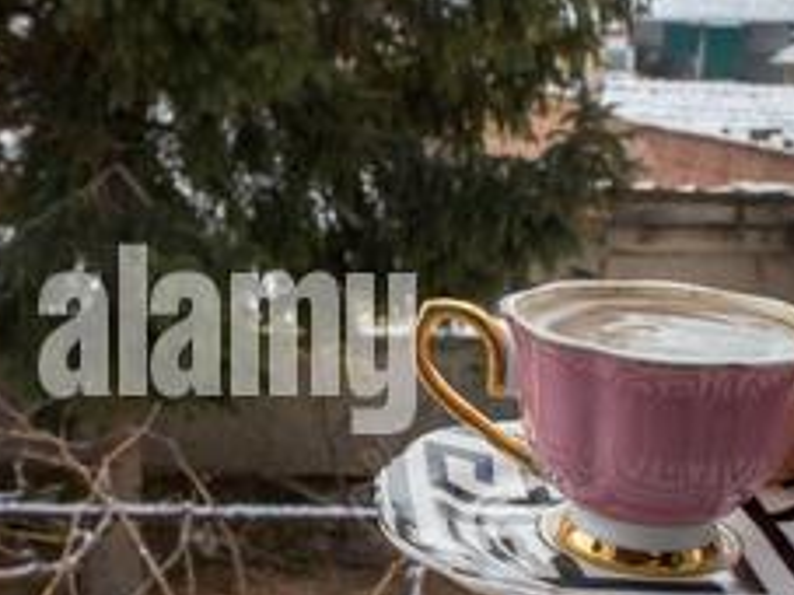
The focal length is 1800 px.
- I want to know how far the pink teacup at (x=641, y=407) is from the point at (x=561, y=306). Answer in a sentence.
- In the real scene, the pink teacup at (x=641, y=407) and the point at (x=561, y=306) are separated by 3.2 cm, point to point.
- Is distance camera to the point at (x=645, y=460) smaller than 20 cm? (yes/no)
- No.
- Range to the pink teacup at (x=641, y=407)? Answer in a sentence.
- Relative to the camera, the pink teacup at (x=641, y=407) sits at a depth of 39.0 cm.
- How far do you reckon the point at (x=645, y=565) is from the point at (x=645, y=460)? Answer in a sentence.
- The real-world distance between the point at (x=645, y=565) and the point at (x=645, y=460) is approximately 2.4 cm.
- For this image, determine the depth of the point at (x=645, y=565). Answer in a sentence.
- The distance between the lens and the point at (x=645, y=565) is 40.0 cm.
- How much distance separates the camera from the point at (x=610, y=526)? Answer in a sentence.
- The scene depth at the point at (x=610, y=526) is 40.3 cm.
